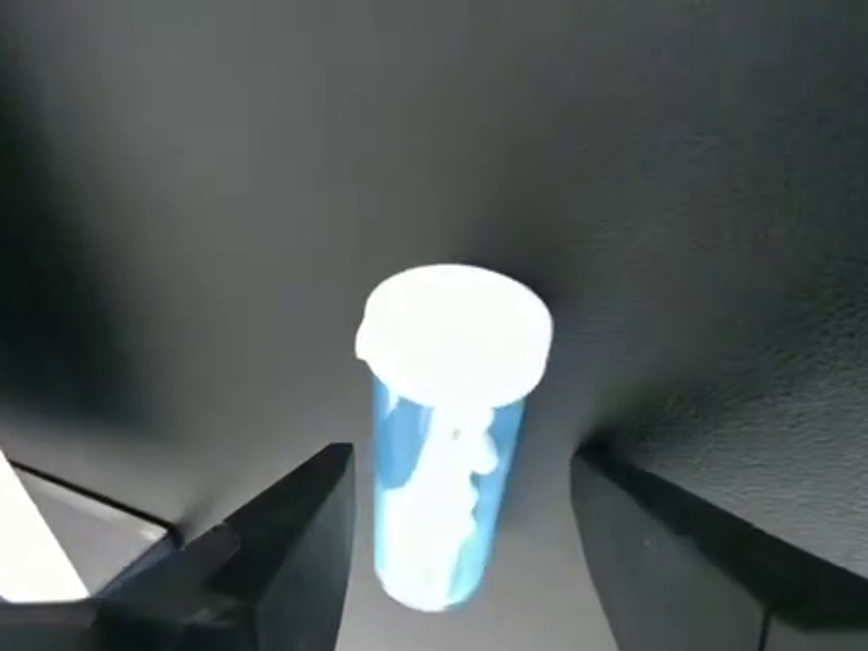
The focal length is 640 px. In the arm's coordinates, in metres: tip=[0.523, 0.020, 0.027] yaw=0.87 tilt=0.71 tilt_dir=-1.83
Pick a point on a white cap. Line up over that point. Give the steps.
White cap: pixel (457, 331)
Going straight down, the gripper lands at: (469, 471)
Gap right in the image: about -0.002 m
Gap up in the image: about 0.029 m
Image right, in the arm's axes = (cos(yaw), sin(yaw)) = (cos(0.87), sin(0.87)) = (0.645, 0.764)
Image up, in the arm's axes = (-sin(yaw), cos(yaw)) = (-0.764, 0.645)
Move = gap right * image right + gap up * image up = -0.002 * (0.645, 0.764) + 0.029 * (-0.764, 0.645) = (-0.023, 0.017) m
Goal = tip + move = (0.523, 0.020) + (-0.023, 0.017) = (0.500, 0.037) m
Length of the move = sqrt((-0.023)^2 + 0.017^2) = 0.029 m
Lined up to begin with (within 0.02 m)? 0.029 >= 0.02, so no
